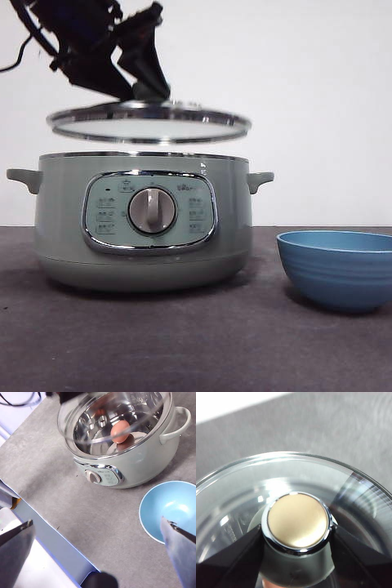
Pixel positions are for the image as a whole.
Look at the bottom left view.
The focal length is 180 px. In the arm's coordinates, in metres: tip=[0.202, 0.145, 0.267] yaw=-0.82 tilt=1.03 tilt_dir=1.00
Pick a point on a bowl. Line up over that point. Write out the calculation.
Bowl: pixel (177, 510)
Going straight down, the gripper lands at: (150, 581)
Gap right in the picture: about 0.071 m
Gap up in the picture: about 0.120 m
Picture right, in the arm's axes = (cos(yaw), sin(yaw)) = (cos(-0.82), sin(-0.82)) = (0.682, -0.731)
Picture up, in the arm's axes = (-sin(yaw), cos(yaw)) = (0.731, 0.682)
Move = gap right * picture right + gap up * picture up = 0.071 * (0.682, -0.731) + 0.120 * (0.731, 0.682) = (0.136, 0.030) m
Target = tip + move = (0.202, 0.145) + (0.136, 0.030) = (0.338, 0.175) m
Length of the move = sqrt(0.136^2 + 0.030^2) = 0.139 m
Lined up before moving (within 0.02 m)? 0.139 >= 0.02, so no
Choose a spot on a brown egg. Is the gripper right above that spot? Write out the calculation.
Brown egg: pixel (119, 431)
Going straight down, the gripper lands at: (150, 581)
Gap right in the picture: about -0.011 m
Gap up in the picture: about 0.291 m
Picture right, in the arm's axes = (cos(yaw), sin(yaw)) = (cos(-0.82), sin(-0.82)) = (0.682, -0.731)
Picture up, in the arm's axes = (-sin(yaw), cos(yaw)) = (0.731, 0.682)
Move = gap right * picture right + gap up * picture up = -0.011 * (0.682, -0.731) + 0.291 * (0.731, 0.682) = (0.205, 0.207) m
Target = tip + move = (0.202, 0.145) + (0.205, 0.207) = (0.407, 0.352) m
Length of the move = sqrt(0.205^2 + 0.207^2) = 0.291 m
Lined up (within 0.02 m)? 0.291 >= 0.02, so no
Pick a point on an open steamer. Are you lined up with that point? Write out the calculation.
Open steamer: pixel (137, 470)
Going straight down, the gripper lands at: (150, 581)
Gap right in the picture: about 0.013 m (measured in the arm's xy plane; from this camera angle, the point appears left of the landing spot)
Gap up in the picture: about 0.186 m
Picture right, in the arm's axes = (cos(yaw), sin(yaw)) = (cos(-0.82), sin(-0.82)) = (0.682, -0.731)
Picture up, in the arm's axes = (-sin(yaw), cos(yaw)) = (0.731, 0.682)
Move = gap right * picture right + gap up * picture up = 0.013 * (0.682, -0.731) + 0.186 * (0.731, 0.682) = (0.145, 0.117) m
Target = tip + move = (0.202, 0.145) + (0.145, 0.117) = (0.347, 0.262) m
Length of the move = sqrt(0.145^2 + 0.117^2) = 0.186 m
Lined up (within 0.02 m)? 0.186 >= 0.02, so no
